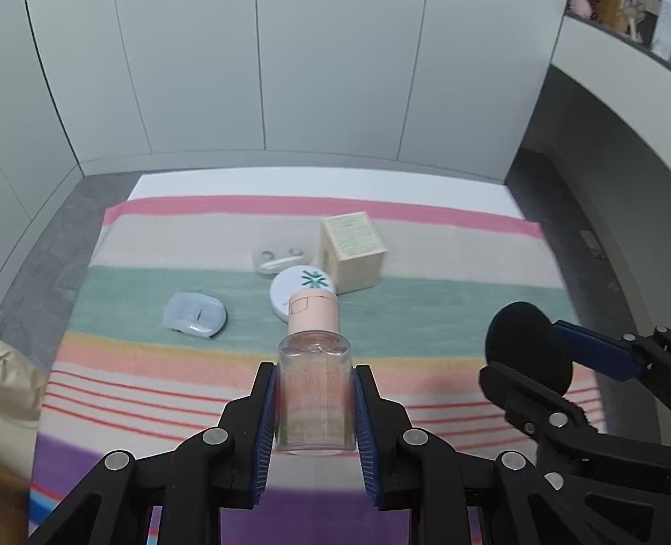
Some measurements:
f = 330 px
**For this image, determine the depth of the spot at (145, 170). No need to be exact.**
Approx. 1147mm

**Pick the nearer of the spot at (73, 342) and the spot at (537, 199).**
The spot at (73, 342)

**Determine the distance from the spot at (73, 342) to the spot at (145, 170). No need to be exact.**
Approx. 1162mm

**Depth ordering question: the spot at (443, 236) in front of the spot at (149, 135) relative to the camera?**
Yep

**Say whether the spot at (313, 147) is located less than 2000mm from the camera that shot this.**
Yep

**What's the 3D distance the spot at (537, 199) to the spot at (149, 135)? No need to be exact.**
Approx. 1608mm

